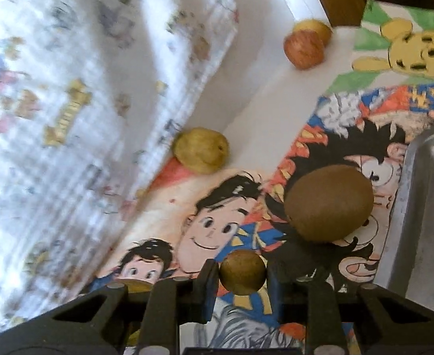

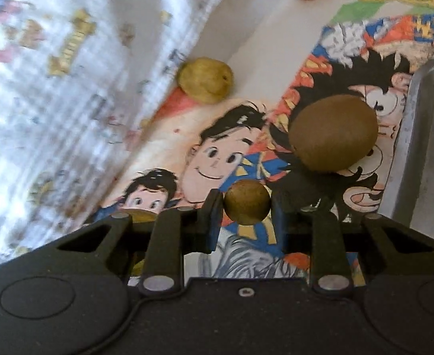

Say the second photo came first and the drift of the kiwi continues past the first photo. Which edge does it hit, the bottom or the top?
The bottom.
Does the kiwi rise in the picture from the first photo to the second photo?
Yes.
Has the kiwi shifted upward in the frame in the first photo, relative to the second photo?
No.
